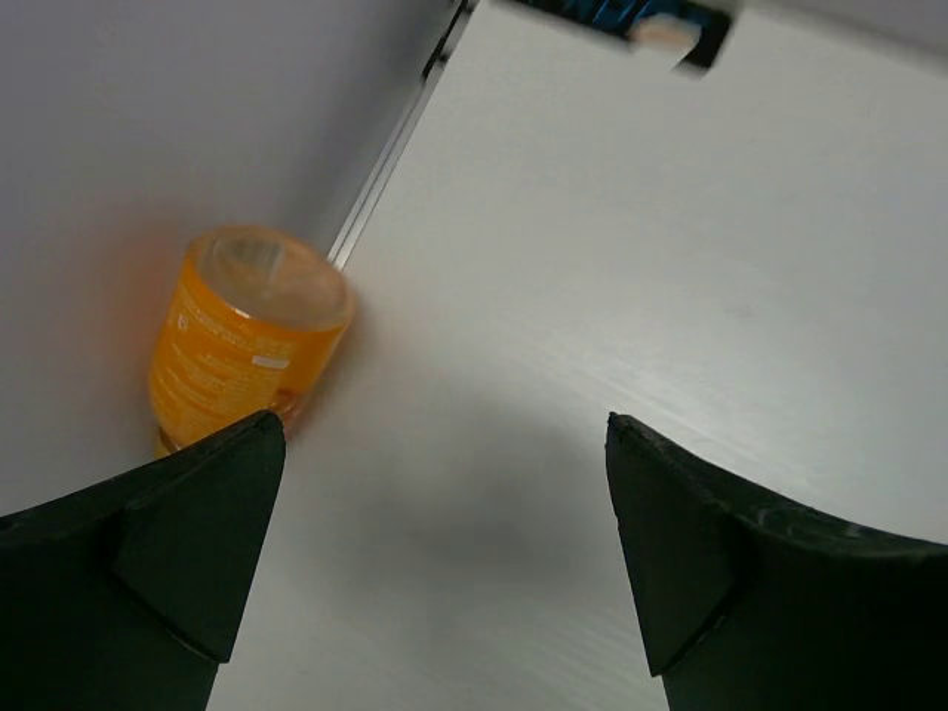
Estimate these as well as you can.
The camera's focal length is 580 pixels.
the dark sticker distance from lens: 258 millimeters
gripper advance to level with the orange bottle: 74 millimeters
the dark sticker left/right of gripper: Right
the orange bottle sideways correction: Left: 73 millimeters
